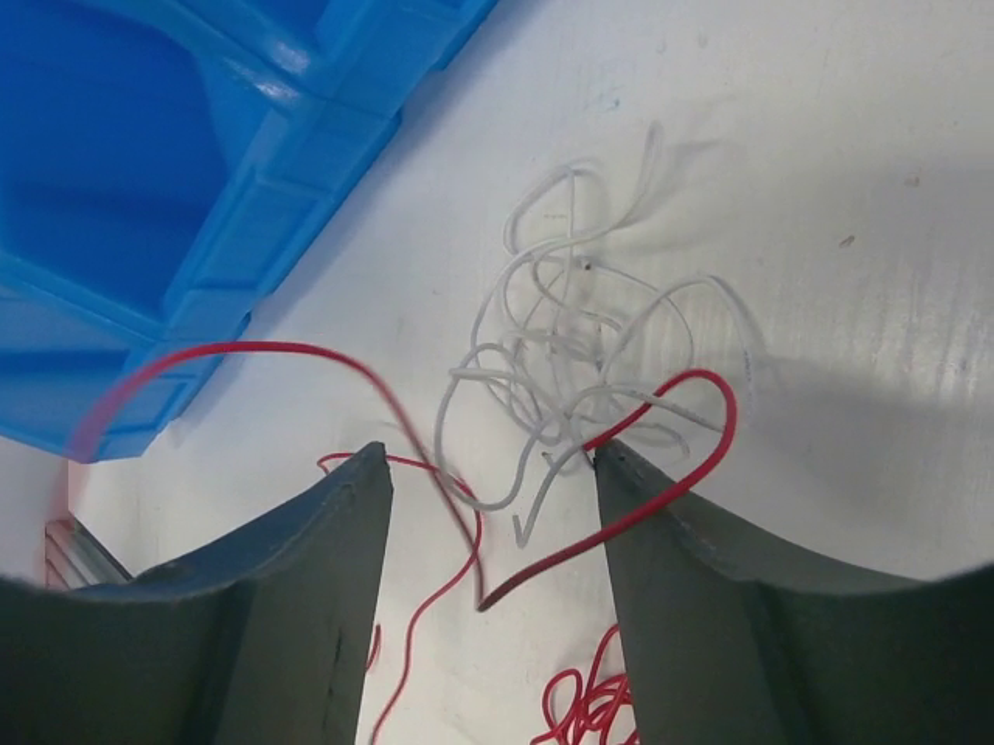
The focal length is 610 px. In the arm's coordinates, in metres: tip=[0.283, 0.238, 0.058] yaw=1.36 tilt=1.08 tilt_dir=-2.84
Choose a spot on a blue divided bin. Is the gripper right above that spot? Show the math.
Blue divided bin: pixel (184, 138)
Going straight down, the gripper lands at: (602, 437)
Gap right in the image ~ -0.246 m
Gap up in the image ~ 0.150 m
Image right, in the arm's axes = (cos(yaw), sin(yaw)) = (cos(1.36), sin(1.36)) = (0.209, 0.978)
Image up, in the arm's axes = (-sin(yaw), cos(yaw)) = (-0.978, 0.209)
Move = gap right * image right + gap up * image up = -0.246 * (0.209, 0.978) + 0.150 * (-0.978, 0.209) = (-0.198, -0.209) m
Goal = tip + move = (0.283, 0.238) + (-0.198, -0.209) = (0.085, 0.029) m
Length of the move = sqrt((-0.198)**2 + (-0.209)**2) = 0.288 m
Lined up (within 0.02 m)? 0.288 >= 0.02, so no
